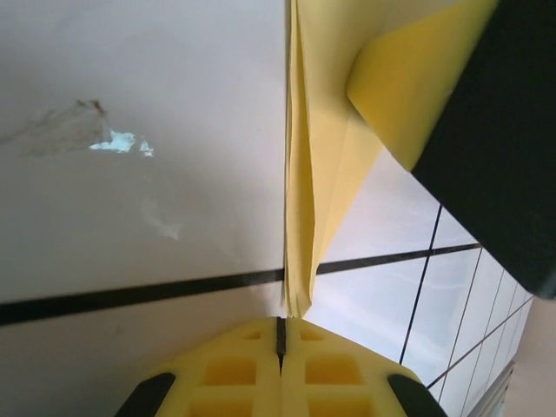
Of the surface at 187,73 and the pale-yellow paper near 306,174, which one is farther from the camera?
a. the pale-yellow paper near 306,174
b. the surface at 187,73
a
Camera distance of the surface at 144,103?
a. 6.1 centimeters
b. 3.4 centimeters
a
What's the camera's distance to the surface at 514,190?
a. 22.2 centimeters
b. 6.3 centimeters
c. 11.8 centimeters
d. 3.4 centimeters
b
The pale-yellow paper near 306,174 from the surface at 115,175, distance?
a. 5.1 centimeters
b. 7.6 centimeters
a
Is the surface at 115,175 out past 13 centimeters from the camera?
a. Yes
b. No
b
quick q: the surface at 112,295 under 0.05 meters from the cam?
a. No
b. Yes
a
